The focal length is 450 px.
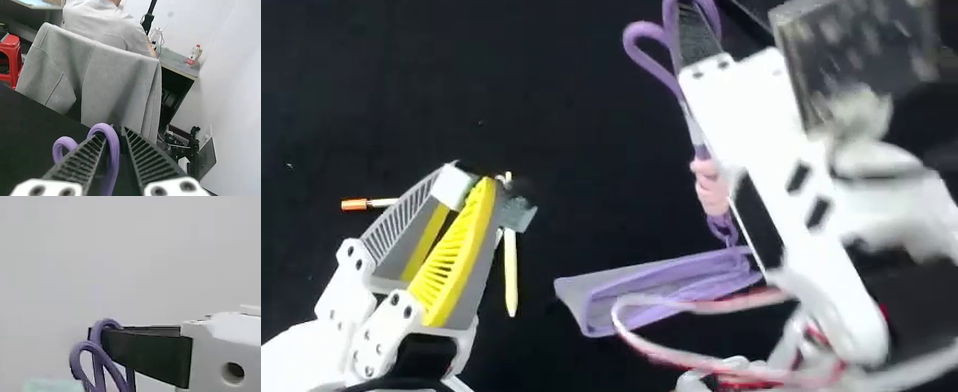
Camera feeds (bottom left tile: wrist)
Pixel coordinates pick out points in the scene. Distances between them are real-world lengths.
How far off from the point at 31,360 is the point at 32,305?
5.67 inches

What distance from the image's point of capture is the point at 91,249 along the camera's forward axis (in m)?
1.120

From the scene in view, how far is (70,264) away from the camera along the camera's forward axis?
3.741 feet

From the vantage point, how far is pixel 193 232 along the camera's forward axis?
999 mm

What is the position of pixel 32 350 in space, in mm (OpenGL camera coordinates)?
(-244, -143, -1127)

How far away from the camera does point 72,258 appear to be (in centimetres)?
114.1

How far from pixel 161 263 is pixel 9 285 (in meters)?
0.458

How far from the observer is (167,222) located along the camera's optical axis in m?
1.038

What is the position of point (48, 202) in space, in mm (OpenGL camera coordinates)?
(-224, 253, -1230)

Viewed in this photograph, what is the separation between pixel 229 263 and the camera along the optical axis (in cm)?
93.9

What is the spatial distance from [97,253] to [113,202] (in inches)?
5.33

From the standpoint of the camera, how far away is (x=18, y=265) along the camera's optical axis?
123.0cm

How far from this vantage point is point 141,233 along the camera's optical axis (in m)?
1.062

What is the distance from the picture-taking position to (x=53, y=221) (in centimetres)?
120.6

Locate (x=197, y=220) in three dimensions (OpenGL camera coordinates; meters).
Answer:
(0.142, 0.158, -1.003)

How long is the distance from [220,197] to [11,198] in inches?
24.60
